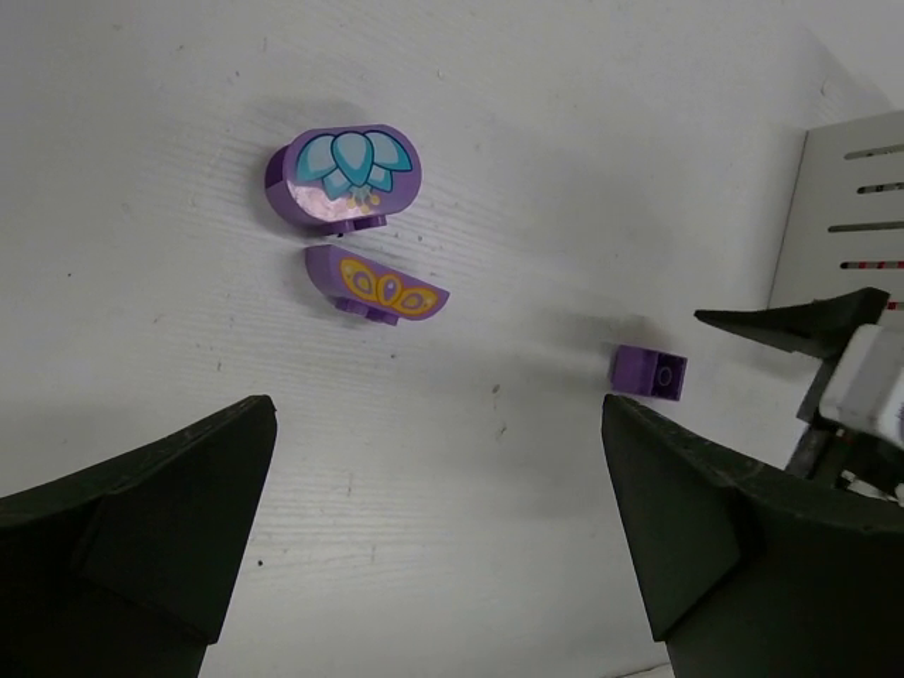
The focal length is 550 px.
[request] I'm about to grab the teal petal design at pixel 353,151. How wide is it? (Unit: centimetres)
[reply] 1.6
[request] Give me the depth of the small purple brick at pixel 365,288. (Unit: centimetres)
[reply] 24.1
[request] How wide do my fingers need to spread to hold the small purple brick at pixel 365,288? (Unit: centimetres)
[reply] 2.5
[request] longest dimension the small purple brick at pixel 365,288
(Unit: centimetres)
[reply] 6.2
